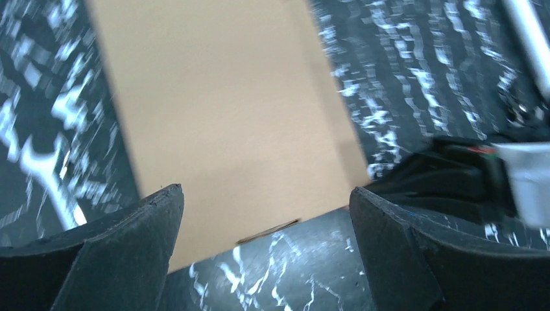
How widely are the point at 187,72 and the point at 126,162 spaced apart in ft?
0.366

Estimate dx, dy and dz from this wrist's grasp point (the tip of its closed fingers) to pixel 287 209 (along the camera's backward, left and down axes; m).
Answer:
(-0.102, -0.018, 0.028)

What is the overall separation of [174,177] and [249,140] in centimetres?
7.1

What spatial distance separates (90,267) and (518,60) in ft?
2.123

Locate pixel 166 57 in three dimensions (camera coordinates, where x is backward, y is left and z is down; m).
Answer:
(-0.247, 0.092, -0.089)

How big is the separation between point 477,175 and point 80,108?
1.185ft

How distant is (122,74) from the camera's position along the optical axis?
0.235 meters

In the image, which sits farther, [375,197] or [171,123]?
[171,123]

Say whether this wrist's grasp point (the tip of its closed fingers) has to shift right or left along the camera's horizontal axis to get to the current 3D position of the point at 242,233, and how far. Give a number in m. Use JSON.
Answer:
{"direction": "left", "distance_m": 0.021}

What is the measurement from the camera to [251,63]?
267 millimetres

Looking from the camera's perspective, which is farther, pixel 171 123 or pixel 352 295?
pixel 352 295

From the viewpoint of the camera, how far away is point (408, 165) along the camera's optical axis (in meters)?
0.300

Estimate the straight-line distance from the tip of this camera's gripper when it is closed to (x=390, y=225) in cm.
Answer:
6.8

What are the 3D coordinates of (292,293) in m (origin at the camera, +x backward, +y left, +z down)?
(-0.302, -0.024, 0.147)

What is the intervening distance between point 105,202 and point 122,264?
21.1 cm

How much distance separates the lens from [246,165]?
0.814ft

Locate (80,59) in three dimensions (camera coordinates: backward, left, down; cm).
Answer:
(-28.4, 19.5, -10.1)

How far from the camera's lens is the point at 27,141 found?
25.9 cm

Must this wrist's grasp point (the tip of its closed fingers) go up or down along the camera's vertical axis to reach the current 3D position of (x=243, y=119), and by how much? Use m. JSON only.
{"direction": "up", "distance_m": 0.053}

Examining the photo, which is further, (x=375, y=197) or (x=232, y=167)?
(x=232, y=167)

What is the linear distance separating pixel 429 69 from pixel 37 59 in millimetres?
487

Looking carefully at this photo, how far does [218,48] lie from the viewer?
26.1 centimetres

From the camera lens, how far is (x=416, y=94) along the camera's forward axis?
39.7 centimetres

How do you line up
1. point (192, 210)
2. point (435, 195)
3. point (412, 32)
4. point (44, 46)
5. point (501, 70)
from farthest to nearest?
point (501, 70), point (412, 32), point (44, 46), point (435, 195), point (192, 210)

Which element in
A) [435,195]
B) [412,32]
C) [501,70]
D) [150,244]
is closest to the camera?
[150,244]

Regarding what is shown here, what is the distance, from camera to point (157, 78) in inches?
9.51

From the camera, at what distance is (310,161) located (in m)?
0.265
